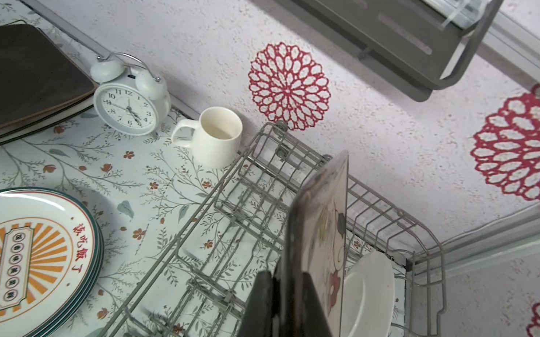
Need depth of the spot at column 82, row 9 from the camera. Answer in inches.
21.9
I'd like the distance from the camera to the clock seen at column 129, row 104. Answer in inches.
17.1
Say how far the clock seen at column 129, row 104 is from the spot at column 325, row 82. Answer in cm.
34.6
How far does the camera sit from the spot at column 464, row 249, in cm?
47.1
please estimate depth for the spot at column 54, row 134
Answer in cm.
43.9
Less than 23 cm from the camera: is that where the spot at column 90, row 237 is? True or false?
False.
